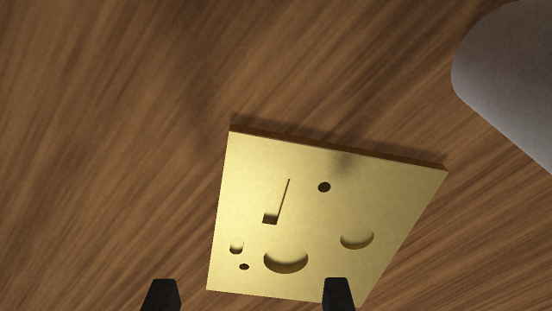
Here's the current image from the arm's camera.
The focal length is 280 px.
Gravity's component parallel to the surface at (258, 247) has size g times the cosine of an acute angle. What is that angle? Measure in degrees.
90
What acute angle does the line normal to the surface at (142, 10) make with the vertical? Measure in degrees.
0
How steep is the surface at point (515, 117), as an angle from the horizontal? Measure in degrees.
85
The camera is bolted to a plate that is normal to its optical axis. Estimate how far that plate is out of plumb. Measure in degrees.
59
